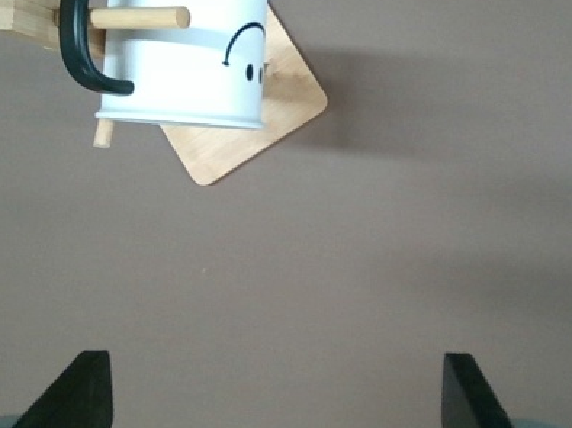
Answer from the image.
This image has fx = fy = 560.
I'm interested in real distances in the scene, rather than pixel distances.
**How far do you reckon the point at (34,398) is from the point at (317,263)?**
36.5cm.

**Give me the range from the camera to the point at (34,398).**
66.6cm.

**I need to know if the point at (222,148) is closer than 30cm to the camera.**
No.

